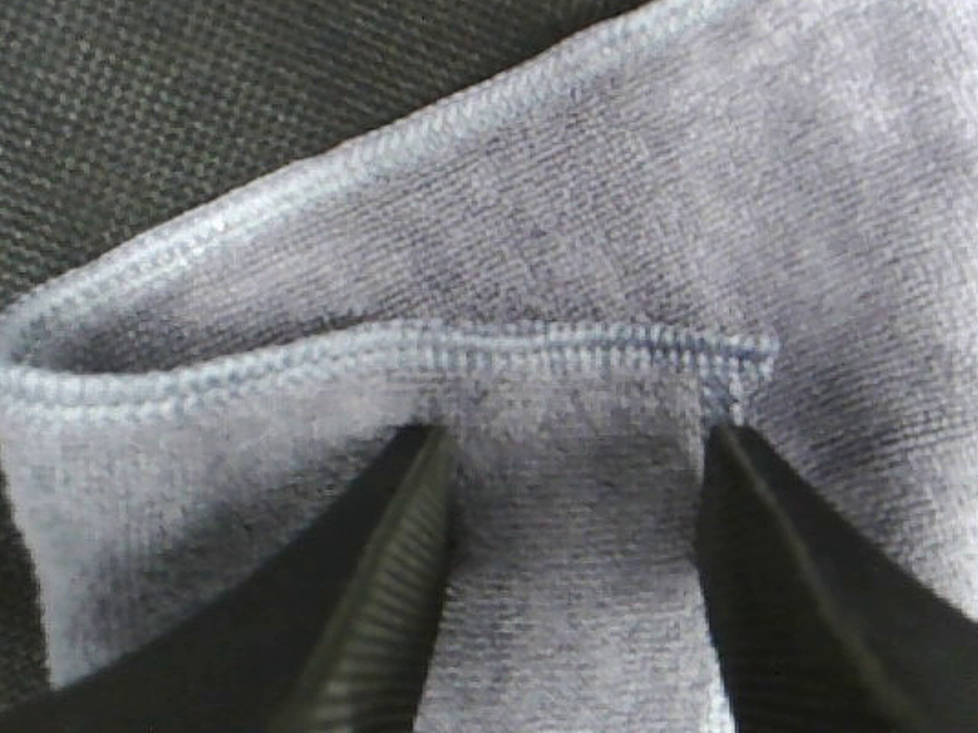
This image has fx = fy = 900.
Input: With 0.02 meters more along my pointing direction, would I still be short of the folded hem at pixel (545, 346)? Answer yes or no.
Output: no
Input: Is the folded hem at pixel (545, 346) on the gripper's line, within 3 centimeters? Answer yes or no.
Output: yes
